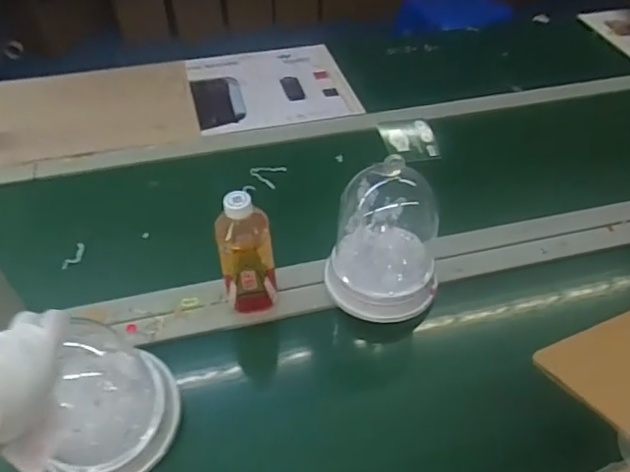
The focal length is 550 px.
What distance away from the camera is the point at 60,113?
1085mm

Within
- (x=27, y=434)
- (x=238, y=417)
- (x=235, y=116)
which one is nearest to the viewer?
(x=27, y=434)

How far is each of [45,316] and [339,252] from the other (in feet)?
1.31

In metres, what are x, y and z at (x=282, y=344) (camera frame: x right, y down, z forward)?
(-0.051, 0.170, 0.863)

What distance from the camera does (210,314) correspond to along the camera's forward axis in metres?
0.75

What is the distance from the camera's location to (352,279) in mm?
753

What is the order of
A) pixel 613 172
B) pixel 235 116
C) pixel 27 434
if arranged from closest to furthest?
1. pixel 27 434
2. pixel 235 116
3. pixel 613 172

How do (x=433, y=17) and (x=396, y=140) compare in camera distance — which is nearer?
(x=396, y=140)

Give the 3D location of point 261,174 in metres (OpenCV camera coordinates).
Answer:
(-0.092, -0.105, 0.946)

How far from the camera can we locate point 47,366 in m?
0.43

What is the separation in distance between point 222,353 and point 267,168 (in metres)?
0.32

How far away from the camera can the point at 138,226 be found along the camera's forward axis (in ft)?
2.82

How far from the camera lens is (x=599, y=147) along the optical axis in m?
1.62

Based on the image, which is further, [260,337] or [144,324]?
[260,337]

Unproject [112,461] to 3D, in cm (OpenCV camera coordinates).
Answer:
(-21.0, 23.5, 57.6)

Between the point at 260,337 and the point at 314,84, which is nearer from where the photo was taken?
the point at 260,337

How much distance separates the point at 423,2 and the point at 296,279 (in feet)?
4.58

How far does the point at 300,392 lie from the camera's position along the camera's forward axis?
2.775ft

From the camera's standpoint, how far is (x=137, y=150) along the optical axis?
1.01 meters

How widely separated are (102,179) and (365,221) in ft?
1.41

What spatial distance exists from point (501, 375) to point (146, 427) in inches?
16.71

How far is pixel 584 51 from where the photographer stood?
1329 millimetres

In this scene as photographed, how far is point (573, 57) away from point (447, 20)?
1.533 ft
